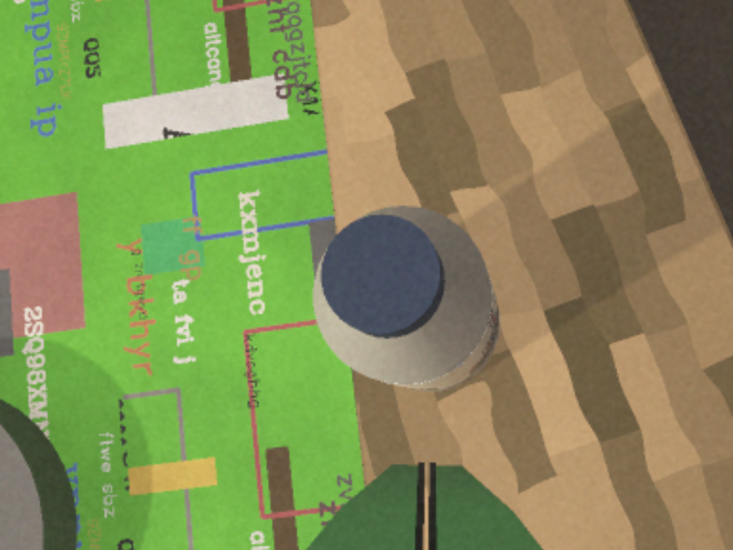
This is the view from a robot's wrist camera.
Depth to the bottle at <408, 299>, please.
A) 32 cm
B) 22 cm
B)
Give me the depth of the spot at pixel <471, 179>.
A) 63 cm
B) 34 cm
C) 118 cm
B)
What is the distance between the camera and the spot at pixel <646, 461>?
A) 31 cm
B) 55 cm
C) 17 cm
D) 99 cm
A)
